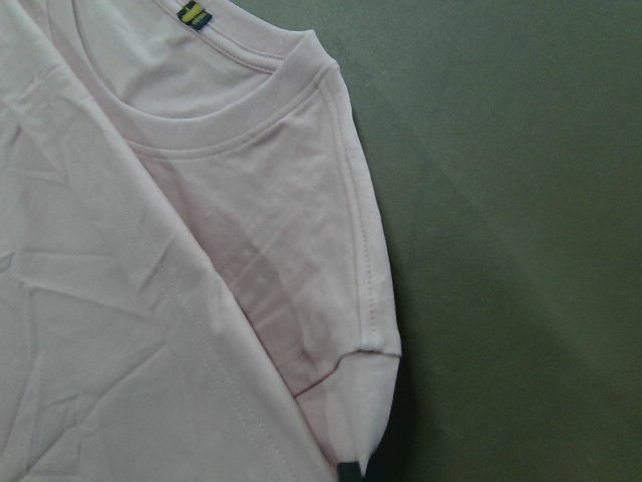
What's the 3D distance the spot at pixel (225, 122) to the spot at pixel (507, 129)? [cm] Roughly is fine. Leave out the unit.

13

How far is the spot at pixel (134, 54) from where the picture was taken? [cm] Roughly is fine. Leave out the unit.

24

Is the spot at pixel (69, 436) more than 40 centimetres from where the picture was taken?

nope

